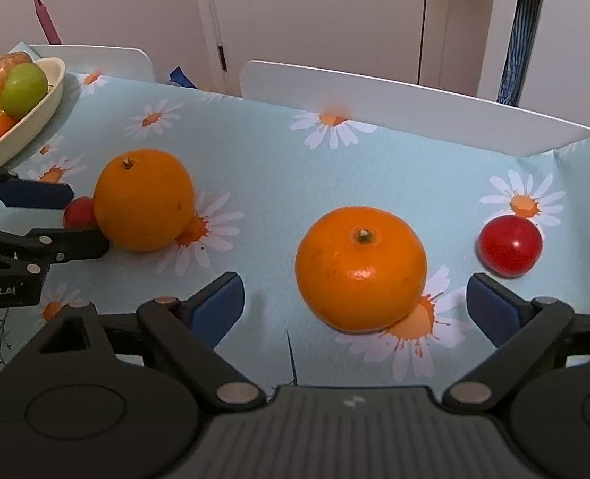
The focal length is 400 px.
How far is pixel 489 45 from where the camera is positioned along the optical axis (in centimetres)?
24.9

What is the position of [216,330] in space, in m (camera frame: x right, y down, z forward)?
(-0.024, 0.028, 0.116)

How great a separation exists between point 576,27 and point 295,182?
9.16 inches

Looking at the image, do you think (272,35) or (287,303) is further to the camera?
(272,35)

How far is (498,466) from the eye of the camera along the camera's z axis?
41 millimetres

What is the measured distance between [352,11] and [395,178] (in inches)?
40.71

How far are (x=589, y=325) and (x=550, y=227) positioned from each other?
144 mm

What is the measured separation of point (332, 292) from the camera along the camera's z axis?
0.163 m

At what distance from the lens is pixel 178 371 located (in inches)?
2.83

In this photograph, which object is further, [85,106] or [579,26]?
[85,106]

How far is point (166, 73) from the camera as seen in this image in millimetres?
1276

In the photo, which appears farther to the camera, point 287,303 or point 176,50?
point 176,50

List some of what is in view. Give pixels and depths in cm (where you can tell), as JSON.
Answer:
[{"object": "cream bowl", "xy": [42, 102], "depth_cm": 29.7}, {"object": "red-yellow apple", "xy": [2, 70]}]

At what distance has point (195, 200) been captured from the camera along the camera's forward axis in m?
0.247

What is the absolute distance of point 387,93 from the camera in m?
0.246

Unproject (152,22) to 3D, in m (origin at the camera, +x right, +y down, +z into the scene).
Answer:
(-0.501, -0.697, 1.118)

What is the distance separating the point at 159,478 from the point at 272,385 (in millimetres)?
132

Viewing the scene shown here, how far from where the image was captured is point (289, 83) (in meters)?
0.277
